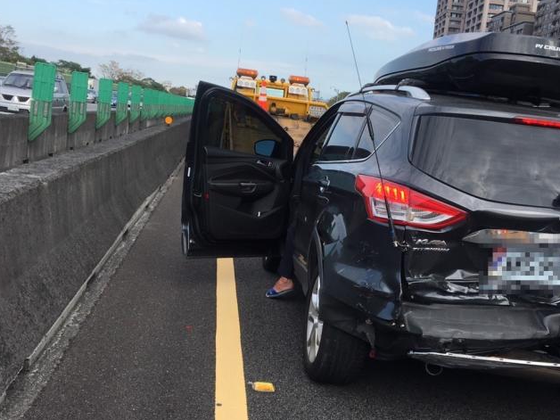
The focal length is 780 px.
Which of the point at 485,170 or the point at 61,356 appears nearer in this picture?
the point at 485,170

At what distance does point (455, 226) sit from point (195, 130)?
3160 mm

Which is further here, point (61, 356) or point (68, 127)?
point (68, 127)

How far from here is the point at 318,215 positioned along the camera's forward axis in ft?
15.9

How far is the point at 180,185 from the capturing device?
52.8 ft

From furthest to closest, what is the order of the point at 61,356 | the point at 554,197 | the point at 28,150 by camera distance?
the point at 28,150 > the point at 61,356 > the point at 554,197

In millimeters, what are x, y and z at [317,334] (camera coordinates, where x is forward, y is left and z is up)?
(4558, -218, -734)

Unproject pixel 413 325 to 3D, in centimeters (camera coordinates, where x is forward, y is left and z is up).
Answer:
(371, -64, -56)

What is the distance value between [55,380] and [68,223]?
2.24 m

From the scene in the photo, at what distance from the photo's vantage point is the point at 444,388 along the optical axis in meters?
4.66

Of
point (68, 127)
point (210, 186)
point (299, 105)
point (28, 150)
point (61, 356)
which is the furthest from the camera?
point (299, 105)

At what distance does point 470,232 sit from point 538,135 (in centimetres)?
68

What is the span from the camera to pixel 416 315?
374 centimetres

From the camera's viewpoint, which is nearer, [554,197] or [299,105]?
[554,197]

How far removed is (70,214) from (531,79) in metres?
3.76

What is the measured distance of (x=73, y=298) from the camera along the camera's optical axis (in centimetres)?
584

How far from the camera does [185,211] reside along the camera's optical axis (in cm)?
660

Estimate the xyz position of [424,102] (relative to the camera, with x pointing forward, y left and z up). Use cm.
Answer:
(414, -77, 57)

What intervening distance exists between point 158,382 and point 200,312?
169 centimetres

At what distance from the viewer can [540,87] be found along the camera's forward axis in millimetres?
4897

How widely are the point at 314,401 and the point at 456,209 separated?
138 centimetres

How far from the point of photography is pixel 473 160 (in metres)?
3.87

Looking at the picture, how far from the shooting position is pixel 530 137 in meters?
3.95
